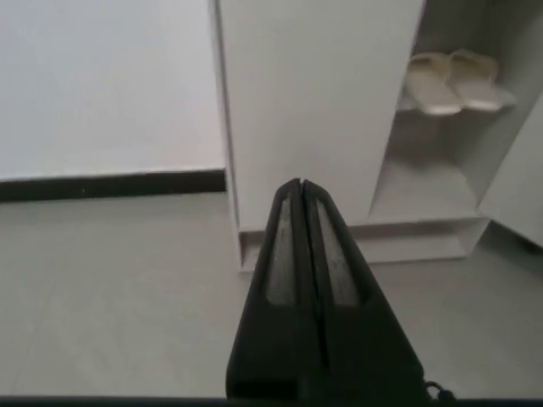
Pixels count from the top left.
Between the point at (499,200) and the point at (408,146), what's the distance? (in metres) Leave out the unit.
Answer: 0.247
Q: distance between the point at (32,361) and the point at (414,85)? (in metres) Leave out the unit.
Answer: 0.806
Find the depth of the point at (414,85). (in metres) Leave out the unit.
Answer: 0.617
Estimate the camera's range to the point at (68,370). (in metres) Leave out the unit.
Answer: 0.630
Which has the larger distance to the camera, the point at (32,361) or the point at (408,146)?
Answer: point at (408,146)
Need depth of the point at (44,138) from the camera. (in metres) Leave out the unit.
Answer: 0.806
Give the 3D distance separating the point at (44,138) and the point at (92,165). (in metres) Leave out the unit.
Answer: 0.109
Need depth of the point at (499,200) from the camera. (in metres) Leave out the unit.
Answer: 0.661
